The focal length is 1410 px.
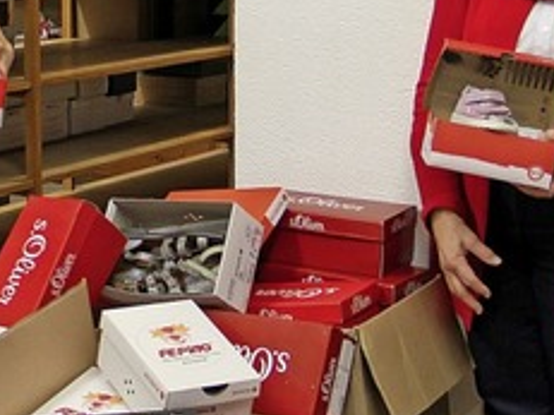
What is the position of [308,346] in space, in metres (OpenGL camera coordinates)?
(0.04, -0.20, -2.00)

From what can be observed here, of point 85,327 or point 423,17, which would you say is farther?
point 423,17

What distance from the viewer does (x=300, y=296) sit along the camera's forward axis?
218 centimetres

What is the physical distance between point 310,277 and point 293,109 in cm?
40

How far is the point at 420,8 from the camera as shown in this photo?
8.00 ft

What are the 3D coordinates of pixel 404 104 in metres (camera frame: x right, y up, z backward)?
(0.22, 0.18, -2.49)

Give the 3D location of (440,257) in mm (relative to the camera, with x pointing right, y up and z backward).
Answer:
(263, -81, -2313)

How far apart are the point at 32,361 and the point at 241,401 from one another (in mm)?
291

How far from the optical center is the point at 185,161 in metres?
5.47

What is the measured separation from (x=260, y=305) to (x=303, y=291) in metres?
0.07

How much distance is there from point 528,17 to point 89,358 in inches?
33.5

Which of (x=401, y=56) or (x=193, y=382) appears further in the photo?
(x=401, y=56)

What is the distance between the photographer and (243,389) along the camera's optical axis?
1882mm

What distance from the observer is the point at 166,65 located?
5358 mm

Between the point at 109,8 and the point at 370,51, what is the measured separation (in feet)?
9.57

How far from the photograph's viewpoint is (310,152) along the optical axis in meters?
2.58

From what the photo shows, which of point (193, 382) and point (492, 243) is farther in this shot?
point (492, 243)

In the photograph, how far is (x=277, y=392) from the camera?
2017 millimetres

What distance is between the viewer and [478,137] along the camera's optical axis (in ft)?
6.92

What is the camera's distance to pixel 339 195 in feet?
8.42

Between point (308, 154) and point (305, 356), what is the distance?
25.8 inches
